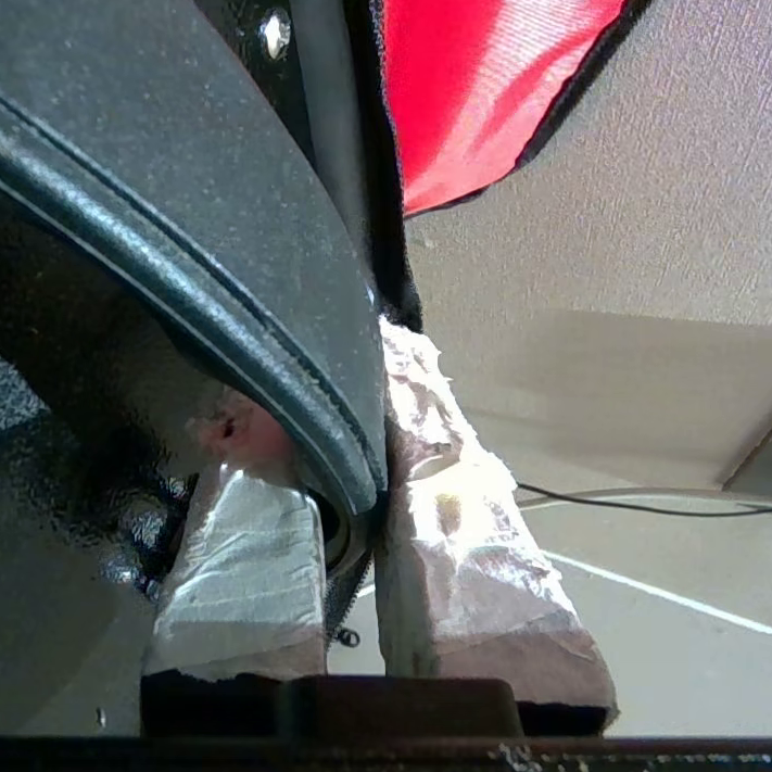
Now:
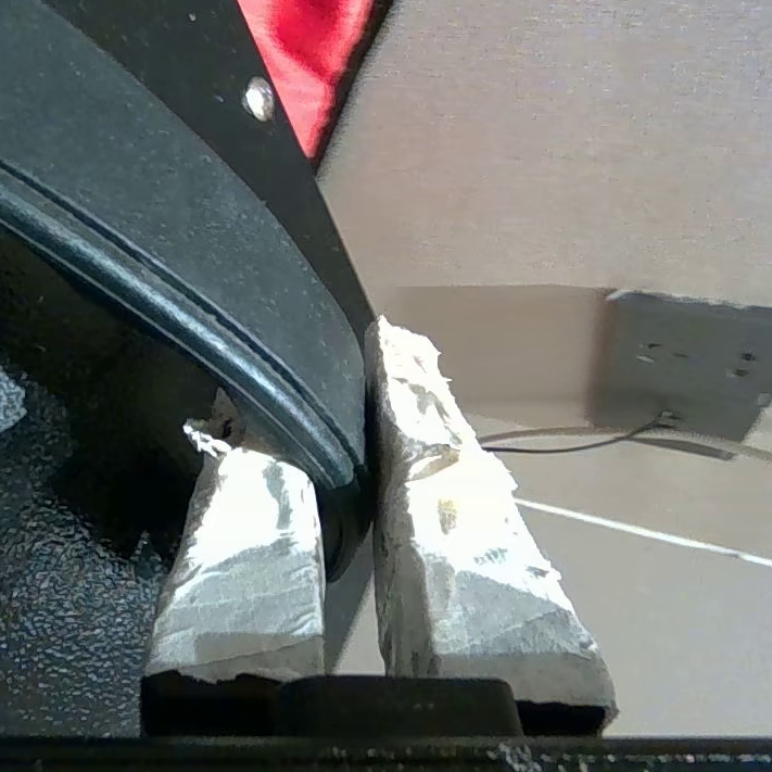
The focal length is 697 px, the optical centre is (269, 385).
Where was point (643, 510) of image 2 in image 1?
[726, 589]
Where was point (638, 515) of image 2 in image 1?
[718, 593]
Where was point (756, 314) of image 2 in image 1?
out of view
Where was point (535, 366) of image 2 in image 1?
[693, 418]
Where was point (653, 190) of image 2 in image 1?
out of view
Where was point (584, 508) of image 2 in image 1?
[658, 580]
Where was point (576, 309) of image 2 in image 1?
out of view
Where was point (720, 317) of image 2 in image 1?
out of view
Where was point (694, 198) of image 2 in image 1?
out of view
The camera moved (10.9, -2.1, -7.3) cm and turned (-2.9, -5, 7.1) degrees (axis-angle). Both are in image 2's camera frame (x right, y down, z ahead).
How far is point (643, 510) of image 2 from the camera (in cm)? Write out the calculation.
Same point in image 1: (726, 589)
Lens distortion: too large to triangulate
Depth ≈ 59.9 cm
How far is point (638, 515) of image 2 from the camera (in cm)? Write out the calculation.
Same point in image 1: (718, 593)
Lens distortion: too large to triangulate
Depth ≈ 61.2 cm
